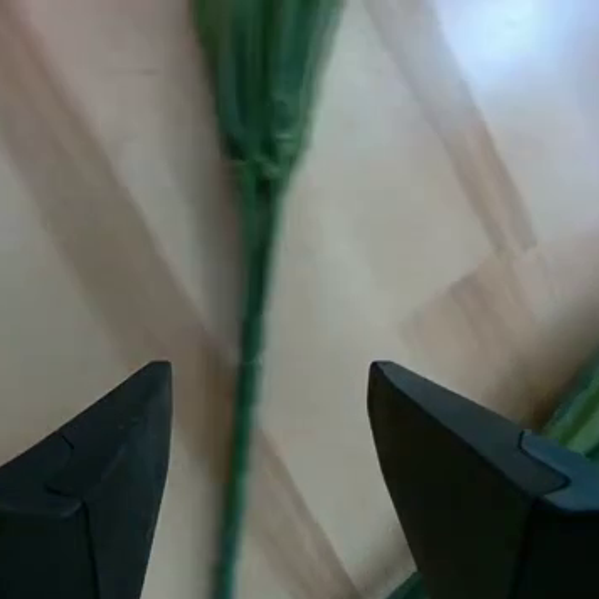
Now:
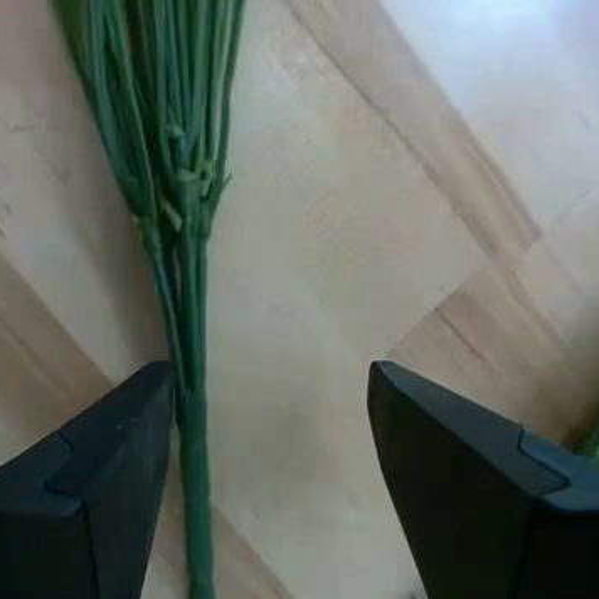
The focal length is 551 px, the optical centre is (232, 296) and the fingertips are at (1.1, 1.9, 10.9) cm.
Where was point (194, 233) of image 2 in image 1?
[280, 183]
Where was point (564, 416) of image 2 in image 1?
[537, 388]
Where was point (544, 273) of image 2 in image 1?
[534, 274]
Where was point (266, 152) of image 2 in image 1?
[342, 131]
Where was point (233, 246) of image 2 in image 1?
[307, 206]
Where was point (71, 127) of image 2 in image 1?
[185, 76]
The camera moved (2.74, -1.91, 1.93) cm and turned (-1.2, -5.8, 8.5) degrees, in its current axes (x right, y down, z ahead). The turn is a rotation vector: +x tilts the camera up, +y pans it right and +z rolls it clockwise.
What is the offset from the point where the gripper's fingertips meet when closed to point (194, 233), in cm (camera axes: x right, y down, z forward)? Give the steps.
In image 1: (280, 183)
Lens distortion: small
Without the rotation = (280, 183) rotated by (1.2, 5.8, -8.5) degrees = (319, 159)
Shift in x = 319 - 194 = 125 px
Pixels from centre = 319 - 232 = 87 px
Depth = (focal length · move right - pixels from centre · move ahead) / shift = (551 · 2.74 - 87 · 1.93) / 125 = (1509.74 - 167.91) / 125 = 1341.83 / 125 = 10.7 cm
Right of the camera = (x - centre x) · depth / focal length = (194 - 232) · 10.7 / 551 = -0.7 cm
Down from the camera = (y - centre y) · depth / focal length = (233 - 296) · 10.7 / 551 = -1.2 cm
Offset = (right, down, depth) - fingertips = (-0.7, -1.2, 10.7) - (1.1, 1.9, 10.9) = (-1.8, -3.1, -0.2) cm
Between the fingers? no
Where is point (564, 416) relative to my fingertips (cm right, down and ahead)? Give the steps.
In image 1: (537, 388)
Lens distortion: small
Without the rotation = (537, 388) rotated by (1.2, 5.8, -8.5) degrees = (624, 329)
Shift in y = 329 - 416 = -87 px
Pixels from centre = 329 - 296 = 33 px
Depth = (focal length · move down - pixels from centre · move ahead) / shift = (551 · (-1.91) - 33 · 1.93) / (-87) = (-1052.41 - 63.69) / (-87) = -1116.1 / (-87) = 12.8 cm
Right of the camera = (x - centre x) · depth / focal length = (564 - 232) · 12.8 / 551 = 7.7 cm
Down from the camera = (y - centre y) · depth / focal length = (416 - 296) · 12.8 / 551 = 2.8 cm
Offset = (right, down, depth) - fingertips = (7.7, 2.8, 12.8) - (1.1, 1.9, 10.9) = (6.6, 0.9, 1.9) cm
Between the fingers? no
